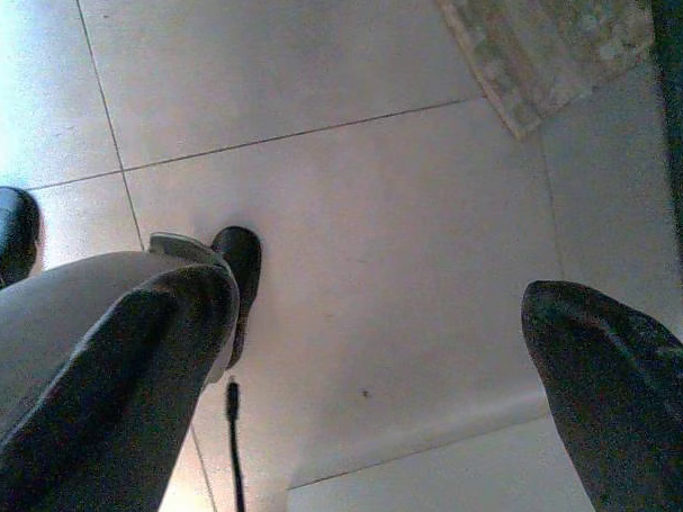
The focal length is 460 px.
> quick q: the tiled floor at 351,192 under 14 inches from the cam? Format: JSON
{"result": false}
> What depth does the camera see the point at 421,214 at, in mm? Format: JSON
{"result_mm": 634}
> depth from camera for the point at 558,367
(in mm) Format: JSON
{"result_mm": 86}
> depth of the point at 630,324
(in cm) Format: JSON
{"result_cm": 7.0}
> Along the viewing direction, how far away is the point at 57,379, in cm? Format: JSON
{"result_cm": 6.1}
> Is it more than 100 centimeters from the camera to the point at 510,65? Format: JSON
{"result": false}
